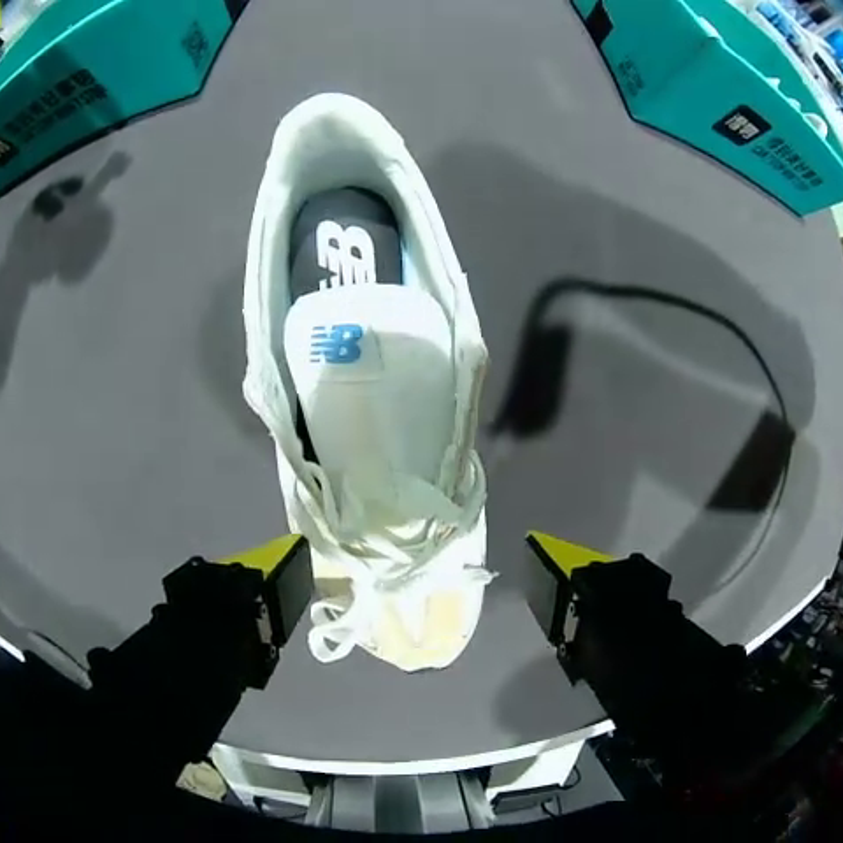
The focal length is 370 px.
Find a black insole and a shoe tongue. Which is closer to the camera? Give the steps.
Black insole: pixel (345, 241), depth ≈ 14.1 cm
Shoe tongue: pixel (367, 346), depth ≈ 11.4 cm
Depths: 11.4 < 14.1
Closer: shoe tongue
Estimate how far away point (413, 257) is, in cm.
14.0
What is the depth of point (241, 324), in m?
0.213
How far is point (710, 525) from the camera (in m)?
0.249
